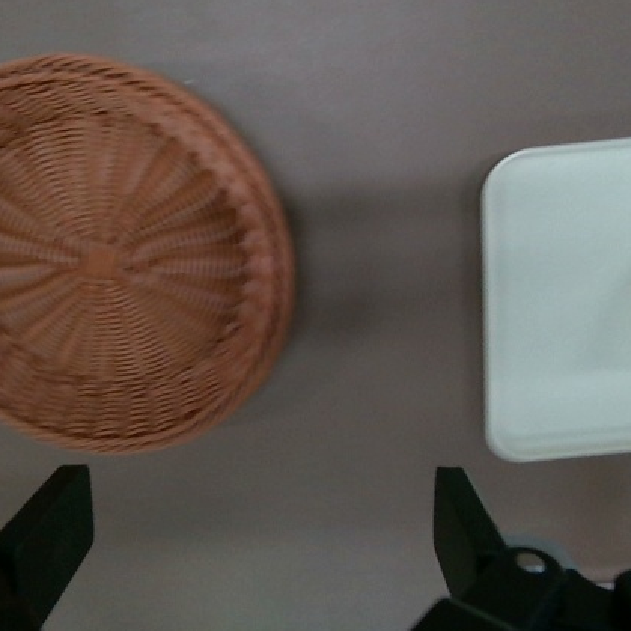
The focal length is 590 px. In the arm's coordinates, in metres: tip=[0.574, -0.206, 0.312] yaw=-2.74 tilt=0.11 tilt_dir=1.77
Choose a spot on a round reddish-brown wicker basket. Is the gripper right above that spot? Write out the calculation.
Round reddish-brown wicker basket: at (88, 241)
Spot straight below the gripper: (302, 247)
Error right in the image ≈ -0.164 m
Error up in the image ≈ 0.008 m
Image right, in the arm's axes = (cos(yaw), sin(yaw)) = (cos(-2.74), sin(-2.74)) = (-0.920, -0.391)
Image up, in the arm's axes = (-sin(yaw), cos(yaw)) = (0.391, -0.920)
Move = error right * image right + error up * image up = -0.164 * (-0.920, -0.391) + 0.008 * (0.391, -0.920) = (0.154, 0.057) m
Goal = tip + move = (0.574, -0.206) + (0.154, 0.057) = (0.728, -0.149) m
Length of the move = sqrt(0.154^2 + 0.057^2) = 0.164 m
Lined up (within 0.02 m)? 0.164 >= 0.02, so no
